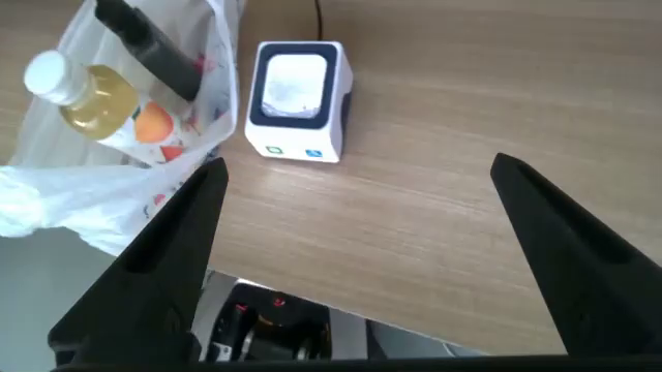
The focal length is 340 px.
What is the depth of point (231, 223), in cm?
36.4
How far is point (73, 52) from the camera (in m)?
0.374
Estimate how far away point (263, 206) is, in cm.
36.5
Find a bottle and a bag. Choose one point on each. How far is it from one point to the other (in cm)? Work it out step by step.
Bottle: at (114, 114), depth: about 30.7 cm
Bag: at (74, 186), depth: about 31.3 cm
Offset in the image plane: about 7.8 cm
Depth offset = 31.3 - 30.7 = 0.6 cm
Straight-line distance = sqrt(offset in the image plane^2 + depth offset^2) = sqrt(7.8^2 + 0.6^2) = 7.8 cm
